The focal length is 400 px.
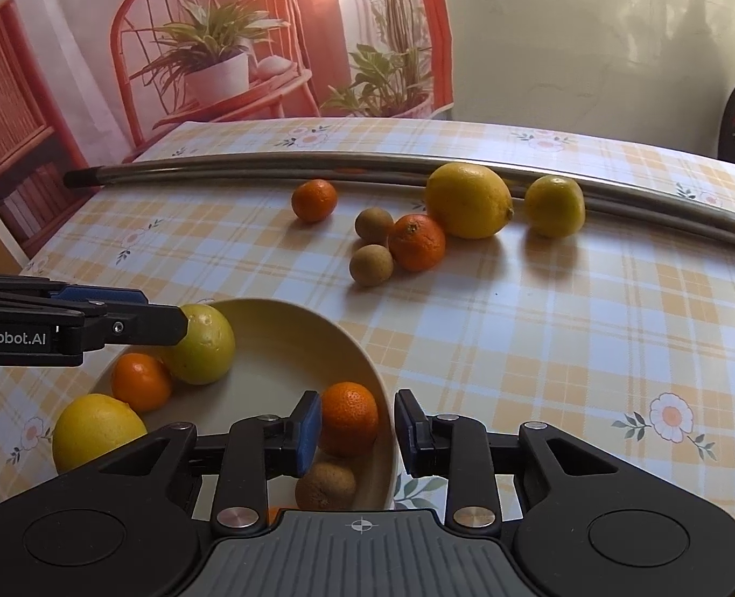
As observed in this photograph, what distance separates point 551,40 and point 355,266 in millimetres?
1251

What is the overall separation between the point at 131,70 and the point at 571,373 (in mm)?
809

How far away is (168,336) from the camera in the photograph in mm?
172

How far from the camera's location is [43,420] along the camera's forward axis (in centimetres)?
22.8

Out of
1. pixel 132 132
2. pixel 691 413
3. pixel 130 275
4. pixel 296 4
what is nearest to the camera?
pixel 691 413

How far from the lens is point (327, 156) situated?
351 mm

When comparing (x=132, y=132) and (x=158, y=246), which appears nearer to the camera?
(x=158, y=246)

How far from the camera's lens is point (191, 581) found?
42 millimetres

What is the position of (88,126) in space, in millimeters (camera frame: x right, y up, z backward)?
(-514, 323, -562)

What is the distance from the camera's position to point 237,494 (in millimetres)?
63

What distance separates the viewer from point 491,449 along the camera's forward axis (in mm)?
84

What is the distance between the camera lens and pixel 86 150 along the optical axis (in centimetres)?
58.3

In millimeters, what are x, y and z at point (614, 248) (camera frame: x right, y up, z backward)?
(184, 38, -257)

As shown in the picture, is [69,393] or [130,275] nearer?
[69,393]

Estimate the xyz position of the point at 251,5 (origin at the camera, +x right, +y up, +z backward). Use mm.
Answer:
(-233, 601, -636)

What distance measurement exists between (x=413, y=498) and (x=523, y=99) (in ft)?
4.53

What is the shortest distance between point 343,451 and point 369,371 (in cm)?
4.6

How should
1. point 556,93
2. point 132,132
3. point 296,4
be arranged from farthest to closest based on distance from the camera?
point 556,93 → point 296,4 → point 132,132

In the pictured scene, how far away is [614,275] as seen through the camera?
0.24m

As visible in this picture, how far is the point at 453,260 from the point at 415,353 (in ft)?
0.27

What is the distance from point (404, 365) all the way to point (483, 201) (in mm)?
119

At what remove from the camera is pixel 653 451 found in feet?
0.52

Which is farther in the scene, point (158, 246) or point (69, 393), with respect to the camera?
point (158, 246)
